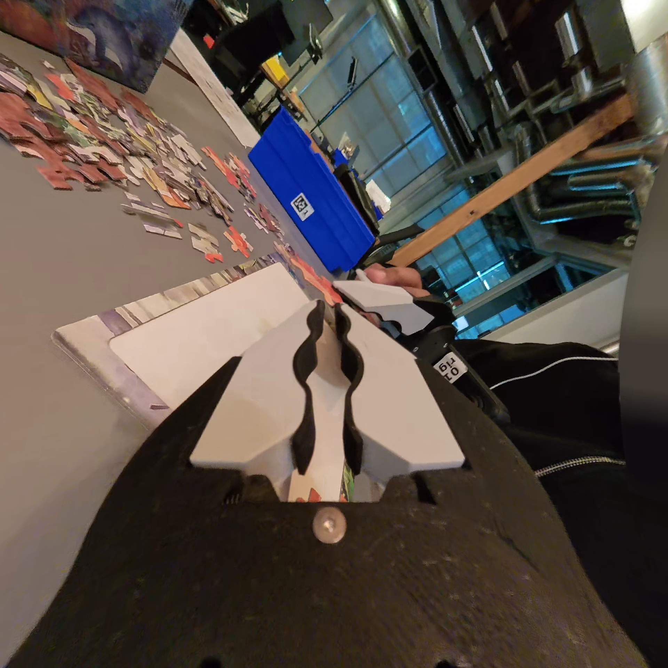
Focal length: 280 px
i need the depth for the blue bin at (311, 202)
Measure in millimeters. 530 mm
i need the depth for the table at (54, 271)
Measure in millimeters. 136 mm
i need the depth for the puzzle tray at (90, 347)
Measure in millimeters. 131 mm
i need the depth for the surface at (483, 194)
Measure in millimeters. 2572 mm
